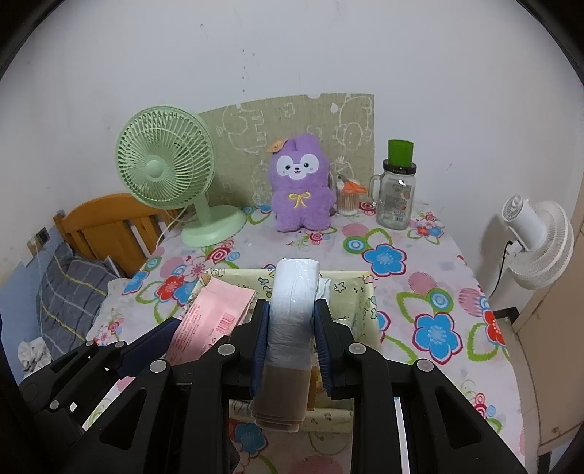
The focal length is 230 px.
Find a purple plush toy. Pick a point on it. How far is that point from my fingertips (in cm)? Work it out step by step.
Where the fingertips would meet: pixel (292, 311), depth: about 12.9 cm
Purple plush toy: pixel (303, 199), depth: about 44.9 cm
Forward = object depth - fingertip depth = 44.9 - 12.9 = 32.0 cm
Right of the fingertips: about 2.5 cm
Down from the fingertips: about -13.8 cm
Straight-line distance = sqrt(forward^2 + right^2 + down^2) = sqrt(32.0^2 + 2.5^2 + (-13.8)^2) = 34.9 cm
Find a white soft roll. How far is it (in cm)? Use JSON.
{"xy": [291, 331], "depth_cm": 10.9}
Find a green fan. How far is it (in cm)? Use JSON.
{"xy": [165, 152], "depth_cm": 31.8}
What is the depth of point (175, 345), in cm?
12.1
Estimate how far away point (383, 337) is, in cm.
26.2
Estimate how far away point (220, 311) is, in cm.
13.2
